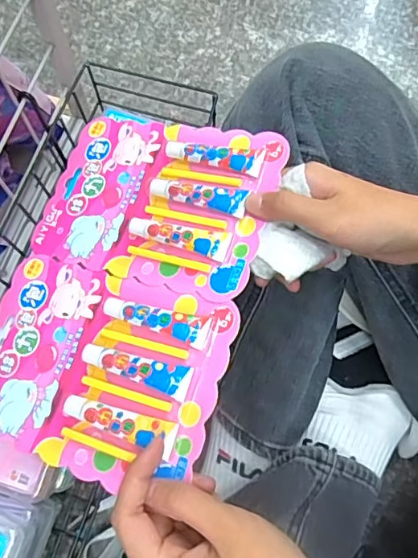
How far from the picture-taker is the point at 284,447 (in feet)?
1.55

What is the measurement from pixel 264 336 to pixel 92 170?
0.20m

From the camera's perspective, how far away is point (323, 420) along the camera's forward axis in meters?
0.48

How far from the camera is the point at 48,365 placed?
364mm

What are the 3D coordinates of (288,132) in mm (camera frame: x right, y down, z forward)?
(62, -116, 401)

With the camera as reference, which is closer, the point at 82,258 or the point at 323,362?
the point at 82,258

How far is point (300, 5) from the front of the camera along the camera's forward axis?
2.361 ft

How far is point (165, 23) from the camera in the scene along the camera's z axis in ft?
2.31

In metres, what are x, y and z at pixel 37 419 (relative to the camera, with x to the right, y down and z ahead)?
(-0.112, 0.091, 0.351)

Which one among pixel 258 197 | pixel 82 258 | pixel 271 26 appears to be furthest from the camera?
pixel 271 26

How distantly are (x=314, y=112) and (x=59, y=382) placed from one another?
27.6 cm

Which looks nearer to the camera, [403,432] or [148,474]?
[148,474]

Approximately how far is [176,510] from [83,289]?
16.4 cm

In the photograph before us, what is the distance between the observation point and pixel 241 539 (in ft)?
0.91

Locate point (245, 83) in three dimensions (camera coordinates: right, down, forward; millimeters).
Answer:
(49, -265, 683)

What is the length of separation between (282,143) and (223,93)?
0.35 m

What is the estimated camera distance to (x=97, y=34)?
695 mm

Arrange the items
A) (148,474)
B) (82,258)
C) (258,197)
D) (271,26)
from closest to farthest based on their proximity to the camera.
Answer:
(148,474) < (258,197) < (82,258) < (271,26)

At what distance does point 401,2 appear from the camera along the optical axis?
0.72 metres

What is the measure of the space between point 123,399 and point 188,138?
0.20 metres

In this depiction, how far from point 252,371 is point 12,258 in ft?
0.74

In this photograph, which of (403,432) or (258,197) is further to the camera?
(403,432)

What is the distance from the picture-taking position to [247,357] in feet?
1.54
